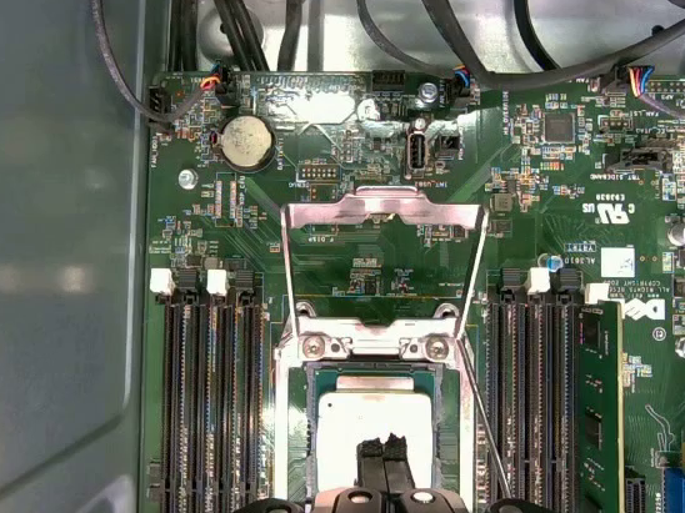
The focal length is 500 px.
how far away is the round coin battery seen at (246,142) from the camera in this shot
Report lengths in centimeters. A rough figure will do.
Approximately 19 centimetres.

Compute the norm of the vector from the cpu cover seen at (383,202) to the surface at (213,506). Report lengths in centimeters. A rough figure will do.
Approximately 13 centimetres.

Compare the depth of the cpu cover seen at (383,202) and the surface at (200,29). Which is farther?
The surface at (200,29).

Is the surface at (676,13) nearer than 40 centimetres to the camera or not? Write 1 for yes and 0 for no.
1

How far does the surface at (213,506) lie from the point of view of this shot? Report lengths in centimeters. A rough figure will do.
Approximately 19 centimetres.

